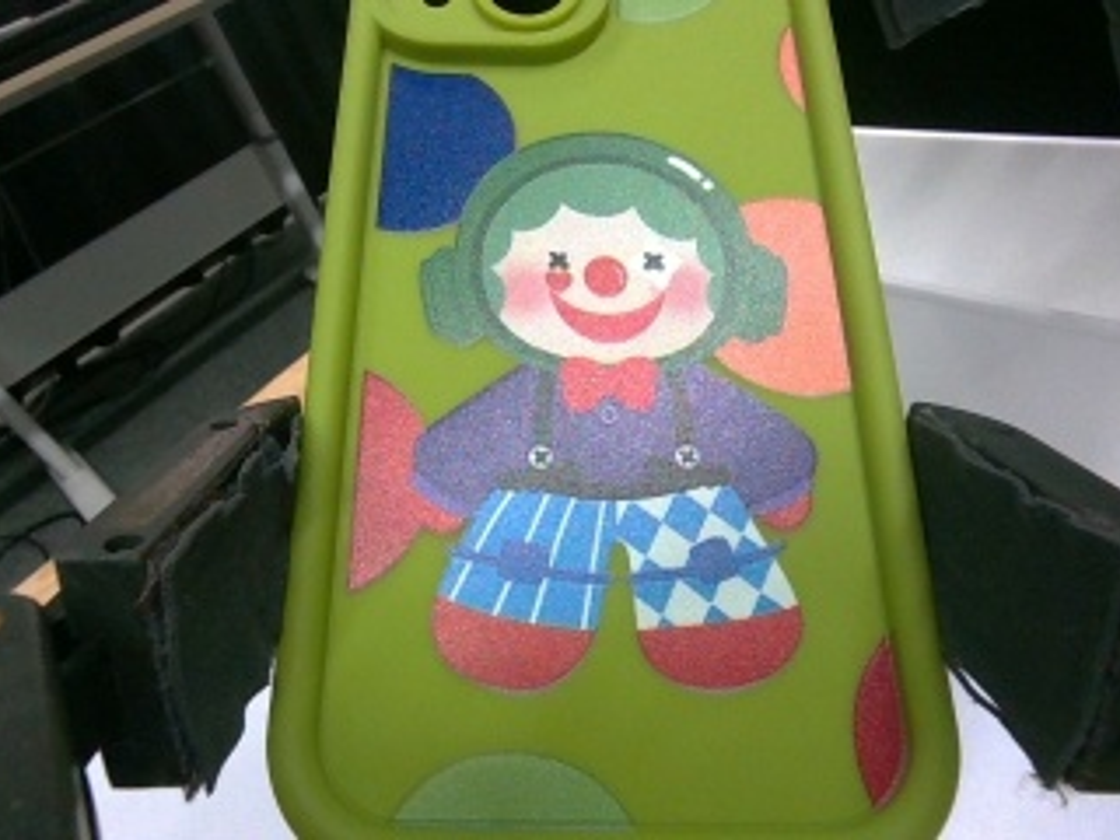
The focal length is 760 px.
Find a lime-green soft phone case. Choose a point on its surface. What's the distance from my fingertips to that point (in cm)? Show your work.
Where the fingertips would meet: at (593, 471), depth ≈ 11.4 cm
Lime-green soft phone case: at (607, 642), depth ≈ 8.1 cm
Ahead = object depth - fingertip depth = 8.1 - 11.4 = -3.3 cm
Right of the fingertips ≈ -0.1 cm
Down from the fingertips ≈ 1.6 cm
Straight-line distance = √(ahead² + right² + down²) = √((-3.3)² + (-0.1)² + 1.6²) = 3.7 cm
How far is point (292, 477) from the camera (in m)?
0.084
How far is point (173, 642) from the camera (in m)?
0.061
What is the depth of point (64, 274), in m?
1.484
